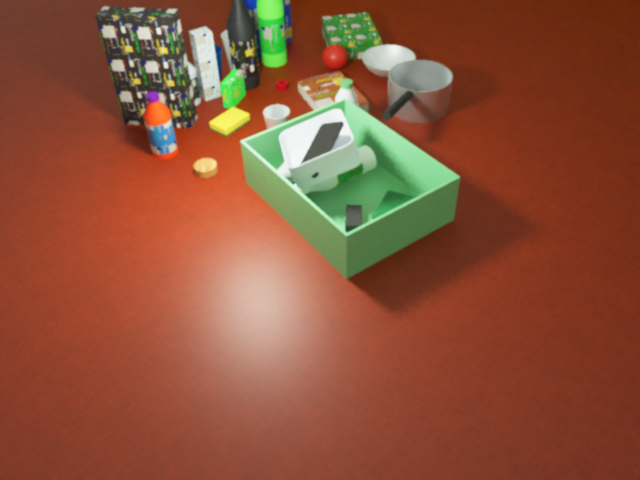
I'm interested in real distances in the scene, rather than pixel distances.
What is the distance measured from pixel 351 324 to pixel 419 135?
0.657m

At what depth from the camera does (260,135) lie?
1502mm

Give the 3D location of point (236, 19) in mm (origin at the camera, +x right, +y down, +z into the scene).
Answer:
(-224, -593, 1745)

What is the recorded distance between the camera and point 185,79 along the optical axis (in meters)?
1.664

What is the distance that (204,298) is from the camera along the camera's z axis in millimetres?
1296

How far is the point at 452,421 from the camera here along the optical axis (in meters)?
1.081

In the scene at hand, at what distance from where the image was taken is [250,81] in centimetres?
186.4

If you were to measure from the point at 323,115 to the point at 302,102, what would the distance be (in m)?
0.340

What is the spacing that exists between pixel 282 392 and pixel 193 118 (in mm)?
899

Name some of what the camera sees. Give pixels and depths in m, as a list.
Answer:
- bowl (385,58): 1.968 m
- sponge (229,122): 1.714 m

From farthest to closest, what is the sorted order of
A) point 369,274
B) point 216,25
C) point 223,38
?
point 216,25 > point 223,38 > point 369,274

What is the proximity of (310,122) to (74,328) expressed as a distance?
683 mm

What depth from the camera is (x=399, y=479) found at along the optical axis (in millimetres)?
1010

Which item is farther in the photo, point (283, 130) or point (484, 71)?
point (484, 71)

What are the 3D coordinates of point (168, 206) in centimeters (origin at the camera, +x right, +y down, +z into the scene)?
(-35.2, -7.8, 150.8)

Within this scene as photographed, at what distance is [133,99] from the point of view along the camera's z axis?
67.21 inches

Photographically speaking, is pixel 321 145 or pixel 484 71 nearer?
pixel 321 145

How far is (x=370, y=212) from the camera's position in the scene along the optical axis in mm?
1468
